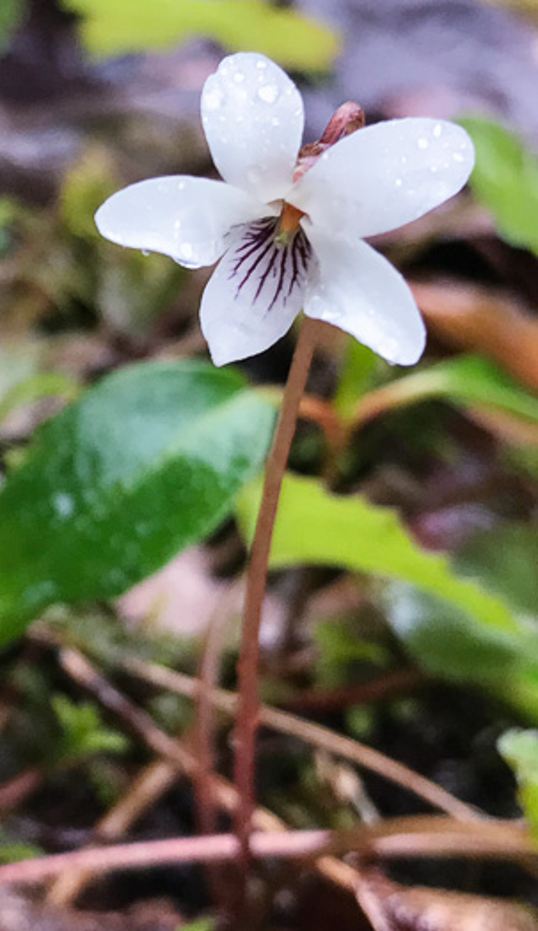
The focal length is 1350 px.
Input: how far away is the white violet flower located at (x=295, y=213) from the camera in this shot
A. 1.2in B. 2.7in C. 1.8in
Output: B. 2.7in
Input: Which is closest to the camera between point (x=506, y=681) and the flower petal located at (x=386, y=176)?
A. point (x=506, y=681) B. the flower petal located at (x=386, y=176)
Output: B. the flower petal located at (x=386, y=176)
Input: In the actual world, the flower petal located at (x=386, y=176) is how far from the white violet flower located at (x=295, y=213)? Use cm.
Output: 0.6cm
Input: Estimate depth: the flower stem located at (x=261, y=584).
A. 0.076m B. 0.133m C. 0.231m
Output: A. 0.076m
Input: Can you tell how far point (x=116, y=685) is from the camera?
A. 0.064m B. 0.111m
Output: B. 0.111m
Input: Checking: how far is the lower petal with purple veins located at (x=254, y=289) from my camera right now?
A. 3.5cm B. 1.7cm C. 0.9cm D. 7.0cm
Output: D. 7.0cm
